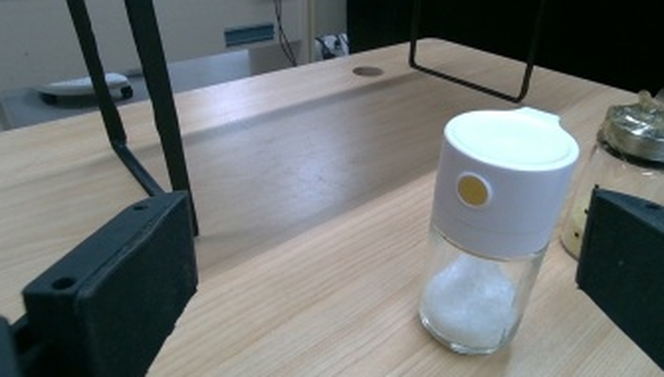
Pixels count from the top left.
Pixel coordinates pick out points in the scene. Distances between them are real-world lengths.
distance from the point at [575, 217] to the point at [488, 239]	19 cm
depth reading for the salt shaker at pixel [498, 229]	23 cm
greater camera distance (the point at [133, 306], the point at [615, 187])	the point at [615, 187]
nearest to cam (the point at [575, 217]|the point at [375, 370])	the point at [375, 370]
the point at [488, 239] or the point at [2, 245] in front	the point at [488, 239]
